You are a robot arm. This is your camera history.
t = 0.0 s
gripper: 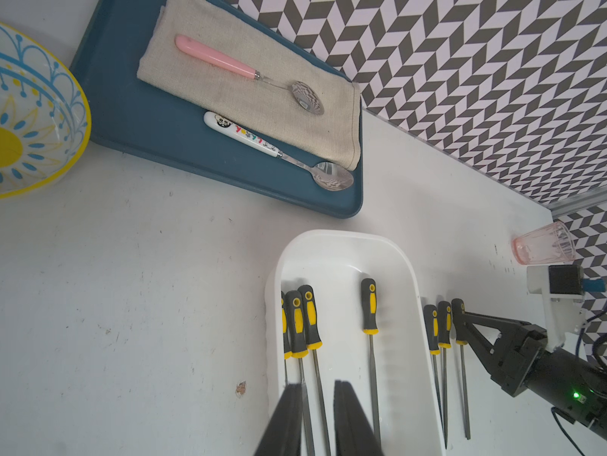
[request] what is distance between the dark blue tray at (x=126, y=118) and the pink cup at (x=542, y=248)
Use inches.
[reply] Roughly 28.0 in
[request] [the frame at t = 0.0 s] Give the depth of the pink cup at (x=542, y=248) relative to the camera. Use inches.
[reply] Roughly 20.0 in
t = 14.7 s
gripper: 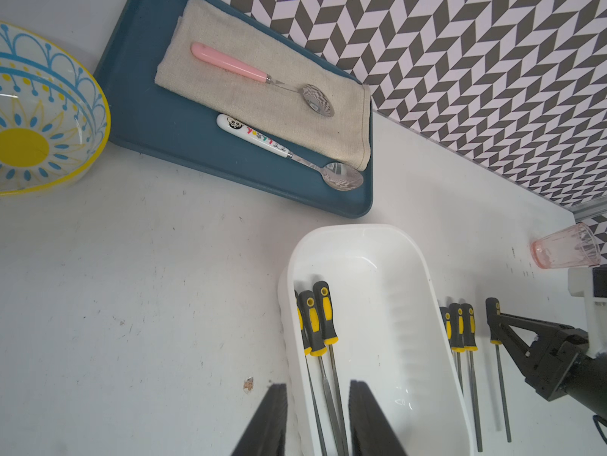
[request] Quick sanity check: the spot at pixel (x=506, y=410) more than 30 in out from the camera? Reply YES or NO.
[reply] NO
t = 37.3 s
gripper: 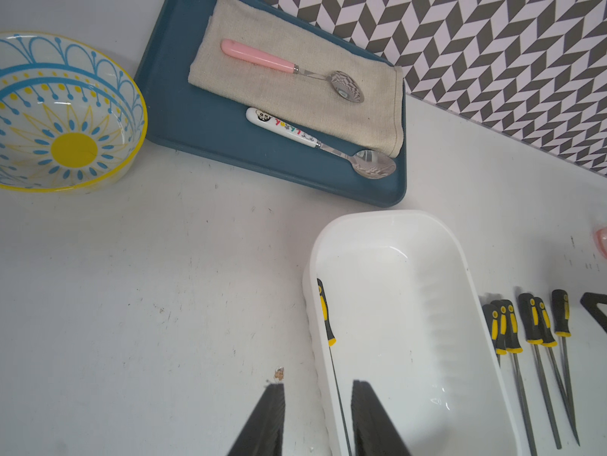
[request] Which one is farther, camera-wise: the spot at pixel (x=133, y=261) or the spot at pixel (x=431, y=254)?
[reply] The spot at pixel (x=431, y=254)
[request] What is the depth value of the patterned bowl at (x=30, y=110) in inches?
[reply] Roughly 9.0 in
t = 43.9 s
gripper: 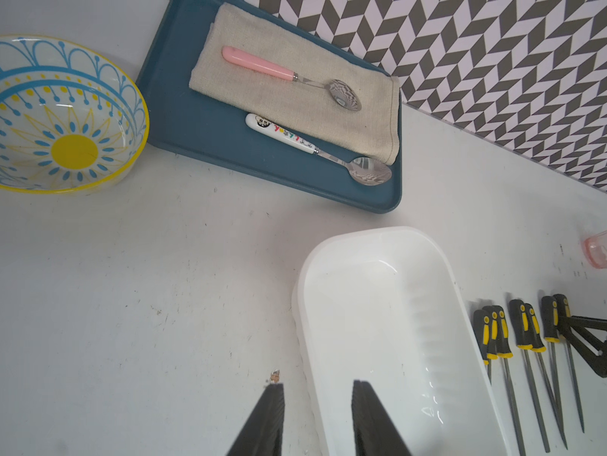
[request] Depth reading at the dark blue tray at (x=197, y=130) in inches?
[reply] Roughly 11.4 in
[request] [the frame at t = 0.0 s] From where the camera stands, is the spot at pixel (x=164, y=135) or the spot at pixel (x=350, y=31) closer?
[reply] The spot at pixel (x=164, y=135)
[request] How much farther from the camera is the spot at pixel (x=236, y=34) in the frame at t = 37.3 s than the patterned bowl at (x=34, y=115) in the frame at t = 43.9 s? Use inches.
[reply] 3.9 in
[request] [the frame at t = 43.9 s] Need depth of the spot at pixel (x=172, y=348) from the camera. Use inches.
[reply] Roughly 8.6 in
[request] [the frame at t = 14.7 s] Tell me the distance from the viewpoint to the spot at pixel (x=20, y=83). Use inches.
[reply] Roughly 8.7 in
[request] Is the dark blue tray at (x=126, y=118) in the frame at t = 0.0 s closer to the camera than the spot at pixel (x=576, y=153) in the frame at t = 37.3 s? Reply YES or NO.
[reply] YES
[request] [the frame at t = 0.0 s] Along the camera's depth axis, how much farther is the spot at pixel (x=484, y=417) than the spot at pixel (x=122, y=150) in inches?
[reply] Roughly 5.2 in
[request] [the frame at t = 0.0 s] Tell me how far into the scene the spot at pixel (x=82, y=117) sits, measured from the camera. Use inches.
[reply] Roughly 8.1 in
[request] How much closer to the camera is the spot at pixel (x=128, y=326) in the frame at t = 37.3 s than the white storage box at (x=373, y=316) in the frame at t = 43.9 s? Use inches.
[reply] 3.0 in
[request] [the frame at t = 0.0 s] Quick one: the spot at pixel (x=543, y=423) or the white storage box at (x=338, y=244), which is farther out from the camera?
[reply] The spot at pixel (x=543, y=423)
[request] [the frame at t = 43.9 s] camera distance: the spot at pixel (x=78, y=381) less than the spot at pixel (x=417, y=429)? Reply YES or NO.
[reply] YES
